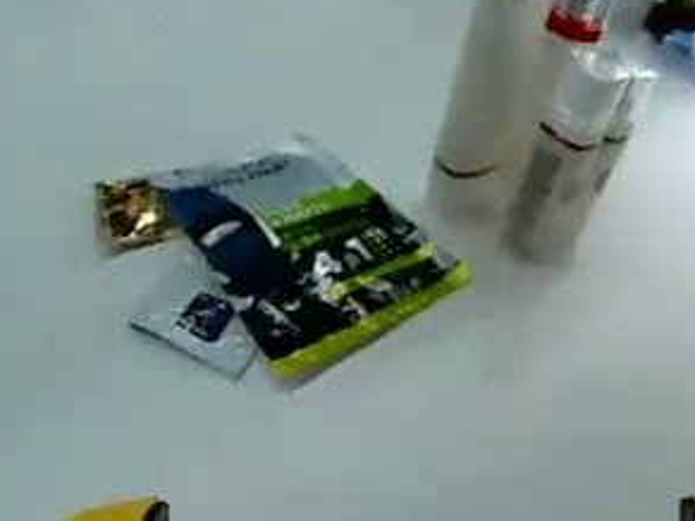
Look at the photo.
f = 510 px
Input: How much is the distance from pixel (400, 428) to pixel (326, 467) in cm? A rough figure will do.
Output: 4
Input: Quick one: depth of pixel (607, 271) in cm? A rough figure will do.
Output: 28
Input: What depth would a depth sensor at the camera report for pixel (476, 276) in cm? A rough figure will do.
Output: 27
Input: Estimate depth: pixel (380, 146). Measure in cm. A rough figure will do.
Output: 35
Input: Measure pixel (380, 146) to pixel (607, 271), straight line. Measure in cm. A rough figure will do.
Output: 17
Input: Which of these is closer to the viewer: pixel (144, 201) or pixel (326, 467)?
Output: pixel (326, 467)
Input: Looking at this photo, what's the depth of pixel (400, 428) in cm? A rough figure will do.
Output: 20
